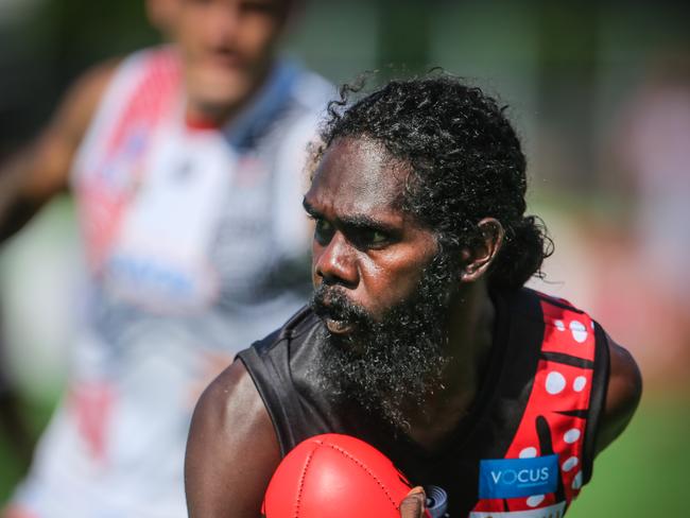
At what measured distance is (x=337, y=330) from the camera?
598cm

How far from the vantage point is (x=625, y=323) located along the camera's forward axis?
73.4 ft

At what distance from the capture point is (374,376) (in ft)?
20.1

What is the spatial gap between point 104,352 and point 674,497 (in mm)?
5937

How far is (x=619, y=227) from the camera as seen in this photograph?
25.3 meters

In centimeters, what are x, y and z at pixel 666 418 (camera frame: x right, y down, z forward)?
(237, 118, 1931)

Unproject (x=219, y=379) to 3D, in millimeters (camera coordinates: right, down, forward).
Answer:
(-302, 289, 6273)

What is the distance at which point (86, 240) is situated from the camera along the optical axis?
10.5 m

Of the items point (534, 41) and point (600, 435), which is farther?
point (534, 41)

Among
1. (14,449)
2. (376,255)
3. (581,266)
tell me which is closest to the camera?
(376,255)

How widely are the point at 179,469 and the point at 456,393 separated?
3.57 m

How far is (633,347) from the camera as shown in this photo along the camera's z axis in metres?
21.9

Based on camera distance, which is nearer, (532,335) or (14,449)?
(532,335)

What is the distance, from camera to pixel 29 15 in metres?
31.7

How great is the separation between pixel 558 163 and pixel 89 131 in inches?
722

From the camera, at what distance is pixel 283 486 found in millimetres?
5793

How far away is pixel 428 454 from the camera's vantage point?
6418 millimetres

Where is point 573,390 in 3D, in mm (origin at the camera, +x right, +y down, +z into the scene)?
(580, 333, 6629)

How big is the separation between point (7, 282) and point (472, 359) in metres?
15.5

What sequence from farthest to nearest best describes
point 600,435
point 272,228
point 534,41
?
point 534,41 > point 272,228 > point 600,435

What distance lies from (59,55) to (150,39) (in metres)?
1.27

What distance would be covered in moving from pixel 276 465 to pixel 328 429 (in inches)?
6.9
